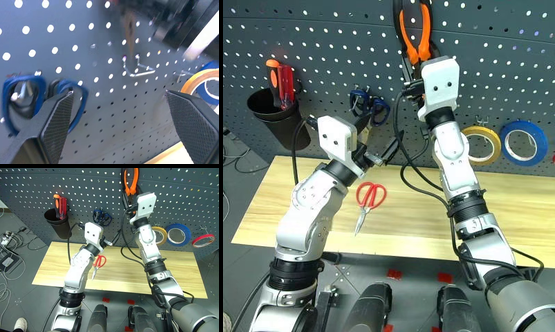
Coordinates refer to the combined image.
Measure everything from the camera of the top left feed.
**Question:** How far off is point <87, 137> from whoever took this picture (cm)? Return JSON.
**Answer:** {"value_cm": 21.8}

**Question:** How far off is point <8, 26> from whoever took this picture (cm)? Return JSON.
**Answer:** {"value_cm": 12.3}

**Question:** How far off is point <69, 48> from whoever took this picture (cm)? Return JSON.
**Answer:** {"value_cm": 15.3}

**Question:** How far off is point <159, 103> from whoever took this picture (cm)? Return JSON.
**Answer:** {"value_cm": 27.3}

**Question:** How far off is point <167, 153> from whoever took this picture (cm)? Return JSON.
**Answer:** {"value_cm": 34.4}

